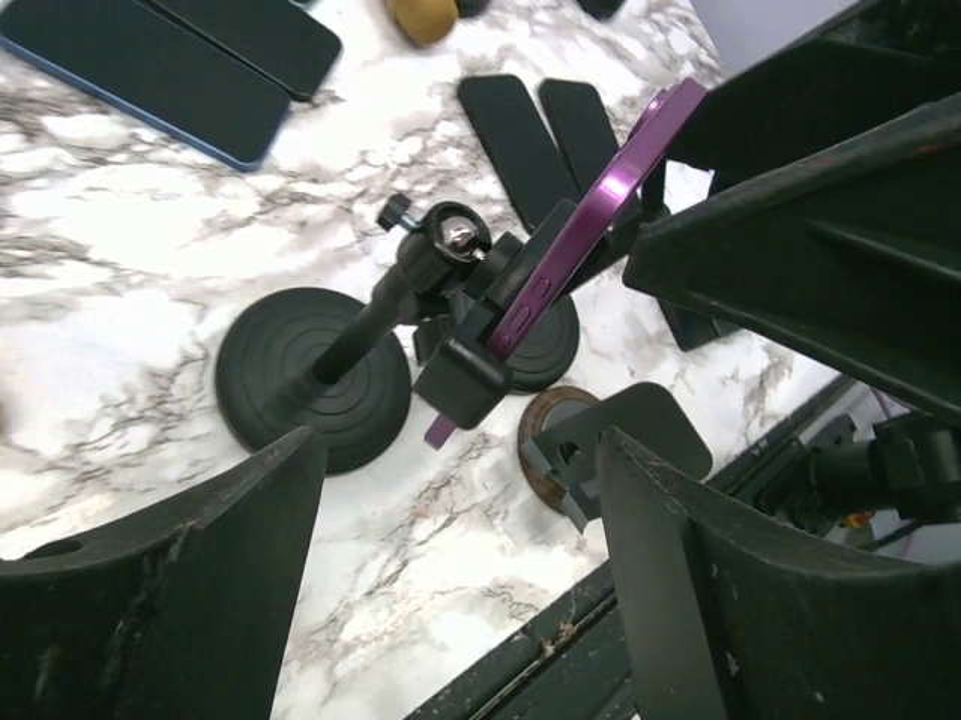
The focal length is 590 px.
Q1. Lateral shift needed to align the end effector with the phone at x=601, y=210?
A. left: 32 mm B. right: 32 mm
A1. B. right: 32 mm

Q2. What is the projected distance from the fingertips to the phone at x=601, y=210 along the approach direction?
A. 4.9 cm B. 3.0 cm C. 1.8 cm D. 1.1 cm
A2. B. 3.0 cm

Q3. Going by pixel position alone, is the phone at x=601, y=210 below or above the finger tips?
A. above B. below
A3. A. above

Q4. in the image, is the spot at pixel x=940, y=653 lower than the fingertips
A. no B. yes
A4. B. yes

